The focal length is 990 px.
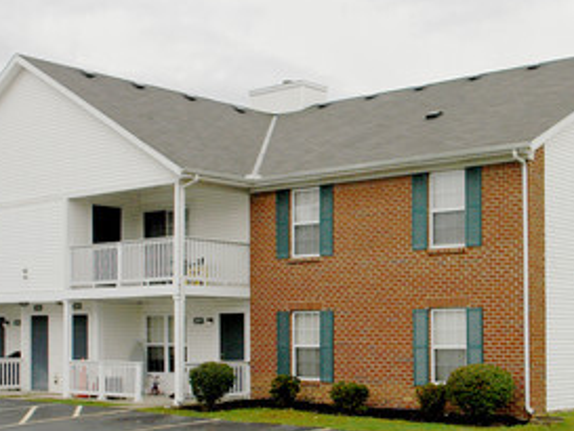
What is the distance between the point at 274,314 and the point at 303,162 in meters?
3.80

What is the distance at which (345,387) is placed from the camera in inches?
850

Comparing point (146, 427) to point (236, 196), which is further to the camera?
point (236, 196)

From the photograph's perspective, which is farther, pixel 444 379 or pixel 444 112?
pixel 444 112

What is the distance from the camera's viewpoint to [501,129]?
2098cm

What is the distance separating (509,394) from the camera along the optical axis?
62.2 feet

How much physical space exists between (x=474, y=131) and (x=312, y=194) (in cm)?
445

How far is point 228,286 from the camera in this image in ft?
80.0

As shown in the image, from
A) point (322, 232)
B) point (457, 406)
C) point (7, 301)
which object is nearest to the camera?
point (457, 406)

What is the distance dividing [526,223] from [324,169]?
5514mm

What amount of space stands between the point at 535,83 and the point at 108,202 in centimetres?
1215

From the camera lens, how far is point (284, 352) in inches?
938

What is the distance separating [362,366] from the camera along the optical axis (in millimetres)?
22036

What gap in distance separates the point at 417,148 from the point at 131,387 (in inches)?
375

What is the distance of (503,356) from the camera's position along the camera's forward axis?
19.6 meters

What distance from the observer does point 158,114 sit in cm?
2792

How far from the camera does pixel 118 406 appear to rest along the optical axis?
24.1 m

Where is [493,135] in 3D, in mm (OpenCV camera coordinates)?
(4388, -1713, 20753)

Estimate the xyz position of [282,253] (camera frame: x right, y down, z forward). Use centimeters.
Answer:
(-9, 92, 2419)

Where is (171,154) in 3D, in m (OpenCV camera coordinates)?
(-2.75, -1.47, 24.46)

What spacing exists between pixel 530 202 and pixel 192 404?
376 inches

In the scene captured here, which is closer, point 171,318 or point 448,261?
point 448,261

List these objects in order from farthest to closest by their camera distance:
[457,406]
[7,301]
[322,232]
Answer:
[7,301] > [322,232] > [457,406]
